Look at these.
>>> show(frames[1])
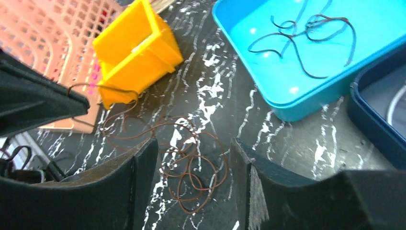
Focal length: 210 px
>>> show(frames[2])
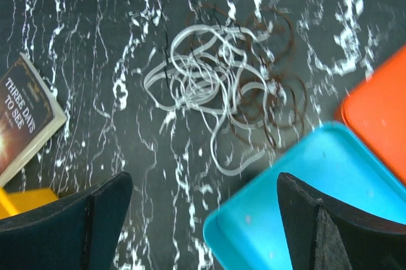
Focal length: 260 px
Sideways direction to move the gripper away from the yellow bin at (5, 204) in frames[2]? right
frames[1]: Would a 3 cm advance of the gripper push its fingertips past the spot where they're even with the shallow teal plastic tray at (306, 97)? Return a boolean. false
